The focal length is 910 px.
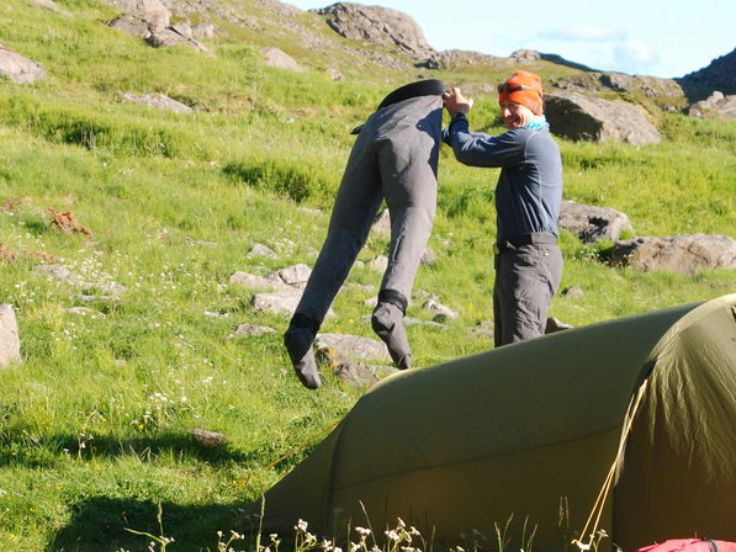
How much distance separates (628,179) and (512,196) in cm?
1564

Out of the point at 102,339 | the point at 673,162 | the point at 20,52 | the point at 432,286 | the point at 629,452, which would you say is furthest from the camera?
the point at 20,52

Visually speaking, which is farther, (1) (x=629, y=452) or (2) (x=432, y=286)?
(2) (x=432, y=286)

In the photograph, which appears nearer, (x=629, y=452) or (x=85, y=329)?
(x=629, y=452)

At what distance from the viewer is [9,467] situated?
22.1ft

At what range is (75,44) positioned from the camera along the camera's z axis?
104ft

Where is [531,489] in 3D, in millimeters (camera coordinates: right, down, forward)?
(950, 1240, 5252)

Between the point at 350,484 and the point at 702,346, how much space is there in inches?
90.5

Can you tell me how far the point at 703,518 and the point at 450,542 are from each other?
145 centimetres

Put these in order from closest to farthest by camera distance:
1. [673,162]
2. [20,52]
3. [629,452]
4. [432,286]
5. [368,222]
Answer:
[629,452] → [368,222] → [432,286] → [673,162] → [20,52]

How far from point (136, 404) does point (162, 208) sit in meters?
8.28

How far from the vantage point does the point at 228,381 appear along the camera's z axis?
29.3 feet

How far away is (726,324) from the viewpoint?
5.37 metres

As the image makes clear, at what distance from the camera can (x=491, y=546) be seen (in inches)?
210

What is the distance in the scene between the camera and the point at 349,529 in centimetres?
544

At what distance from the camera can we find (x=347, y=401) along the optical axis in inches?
344

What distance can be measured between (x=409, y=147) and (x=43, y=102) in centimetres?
1772

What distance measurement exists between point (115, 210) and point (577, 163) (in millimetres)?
12315

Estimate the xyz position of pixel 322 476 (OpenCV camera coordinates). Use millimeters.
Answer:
(-300, 1317, 5937)

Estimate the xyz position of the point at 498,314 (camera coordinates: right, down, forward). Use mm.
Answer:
(1020, 304, 7093)

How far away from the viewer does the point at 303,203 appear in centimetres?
1814

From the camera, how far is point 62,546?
567 centimetres

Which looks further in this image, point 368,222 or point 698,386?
point 368,222
